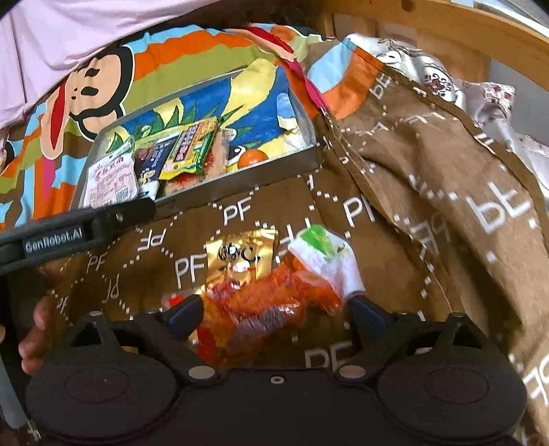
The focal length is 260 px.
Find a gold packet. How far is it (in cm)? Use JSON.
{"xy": [241, 259], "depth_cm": 20.0}
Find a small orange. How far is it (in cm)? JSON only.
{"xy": [250, 157], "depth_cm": 25.2}
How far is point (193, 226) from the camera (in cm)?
25.1
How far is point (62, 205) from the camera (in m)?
0.31
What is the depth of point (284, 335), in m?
0.15
